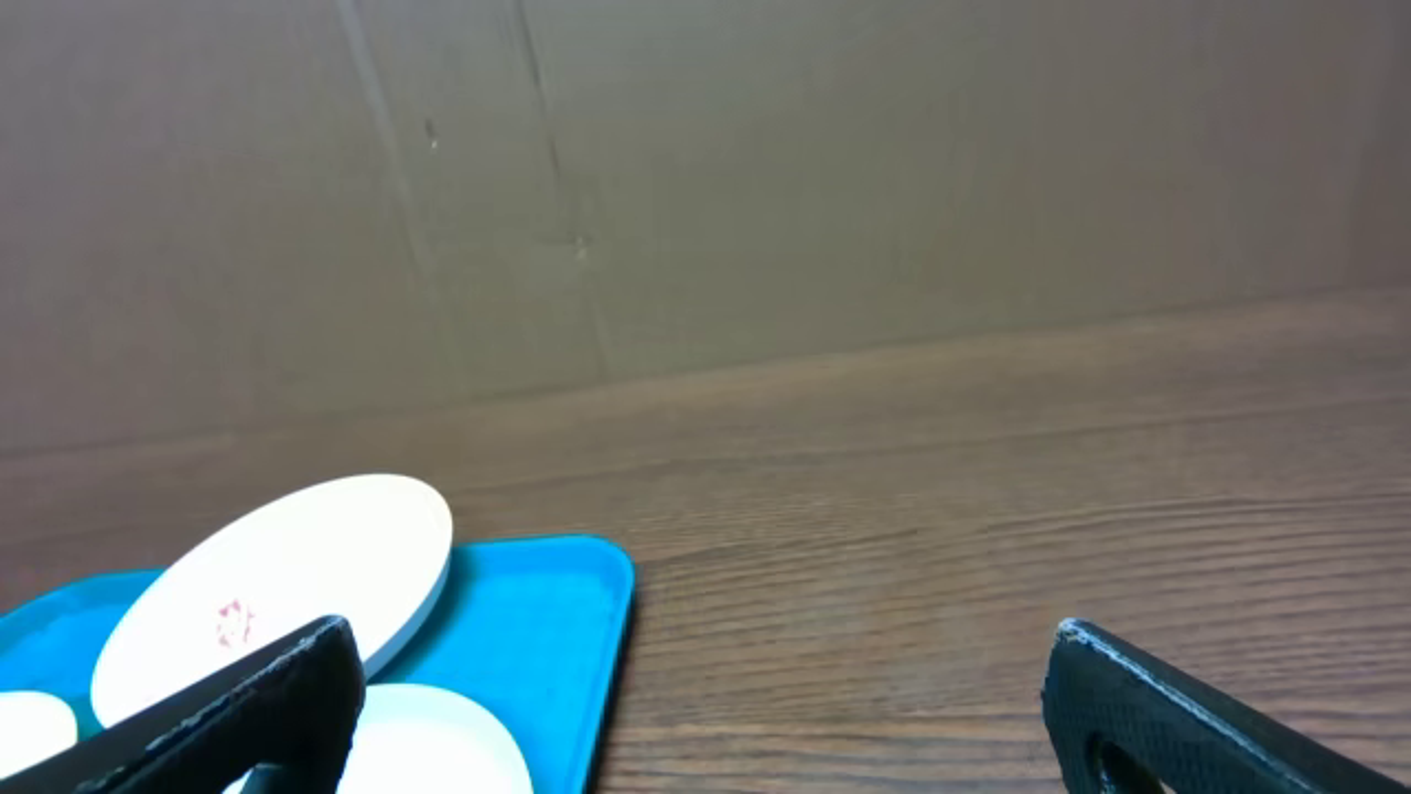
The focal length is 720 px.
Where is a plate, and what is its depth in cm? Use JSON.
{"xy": [340, 552], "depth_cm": 43.9}
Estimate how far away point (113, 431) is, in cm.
73.7
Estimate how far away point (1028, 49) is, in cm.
50.5
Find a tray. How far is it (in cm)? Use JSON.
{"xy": [516, 642], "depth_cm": 36.3}
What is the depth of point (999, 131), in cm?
53.0
